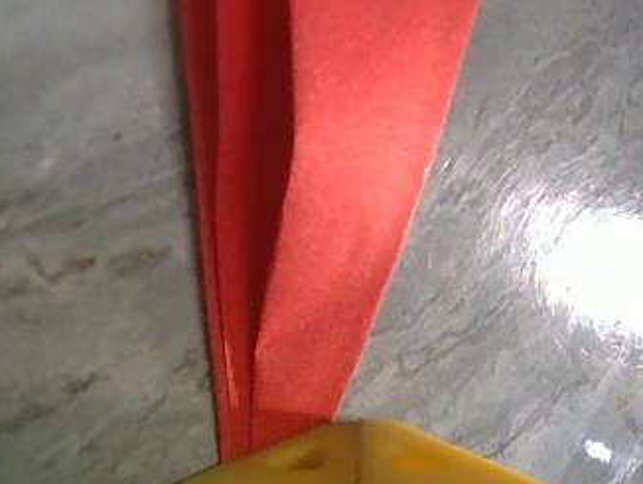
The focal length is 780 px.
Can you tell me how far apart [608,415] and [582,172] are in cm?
7.7

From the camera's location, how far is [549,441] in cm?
15.1

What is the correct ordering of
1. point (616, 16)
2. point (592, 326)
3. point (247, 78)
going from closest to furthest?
1. point (247, 78)
2. point (616, 16)
3. point (592, 326)

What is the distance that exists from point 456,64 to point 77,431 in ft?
0.161

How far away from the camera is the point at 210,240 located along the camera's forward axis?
0.067 m

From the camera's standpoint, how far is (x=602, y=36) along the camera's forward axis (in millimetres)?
107

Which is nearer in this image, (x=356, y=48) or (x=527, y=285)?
(x=356, y=48)

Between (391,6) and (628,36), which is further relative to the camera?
(628,36)

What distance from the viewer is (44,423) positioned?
0.063m

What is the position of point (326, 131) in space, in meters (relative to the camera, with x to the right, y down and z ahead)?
(0.000, -0.010, 0.069)

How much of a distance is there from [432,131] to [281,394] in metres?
0.031

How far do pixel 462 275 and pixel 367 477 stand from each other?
3.4 centimetres

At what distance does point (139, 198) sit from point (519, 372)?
0.085m

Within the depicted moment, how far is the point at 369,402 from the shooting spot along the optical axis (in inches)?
3.84

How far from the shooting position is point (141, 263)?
0.064 meters

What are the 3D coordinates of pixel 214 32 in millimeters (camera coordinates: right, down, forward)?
(-8, -16, 58)

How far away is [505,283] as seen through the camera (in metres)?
0.113

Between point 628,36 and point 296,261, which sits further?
point 628,36

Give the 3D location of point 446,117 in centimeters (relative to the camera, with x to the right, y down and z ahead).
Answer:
(1.4, -1.4, 8.7)

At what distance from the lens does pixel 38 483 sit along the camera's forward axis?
0.214ft

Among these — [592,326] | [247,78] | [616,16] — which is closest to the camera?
[247,78]

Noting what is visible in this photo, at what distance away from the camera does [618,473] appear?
0.647ft
